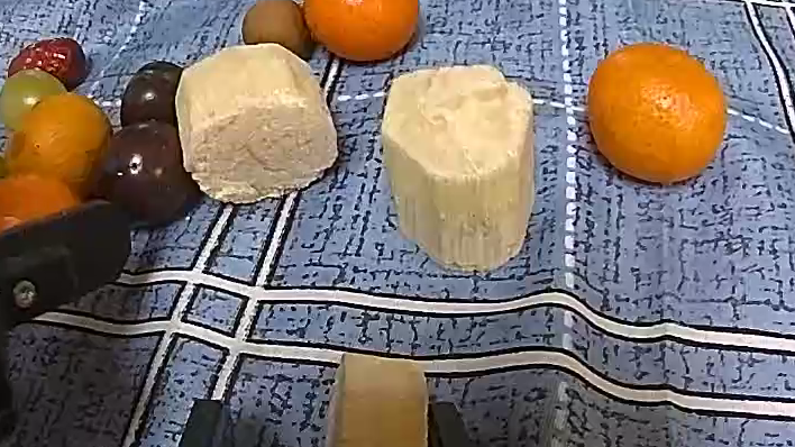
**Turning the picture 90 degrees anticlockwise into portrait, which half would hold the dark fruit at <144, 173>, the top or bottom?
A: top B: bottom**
B

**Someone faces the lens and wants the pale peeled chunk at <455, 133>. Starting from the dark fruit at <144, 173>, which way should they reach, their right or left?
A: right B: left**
B

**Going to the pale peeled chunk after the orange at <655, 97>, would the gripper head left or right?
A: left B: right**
A

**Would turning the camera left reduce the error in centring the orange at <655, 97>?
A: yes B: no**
B

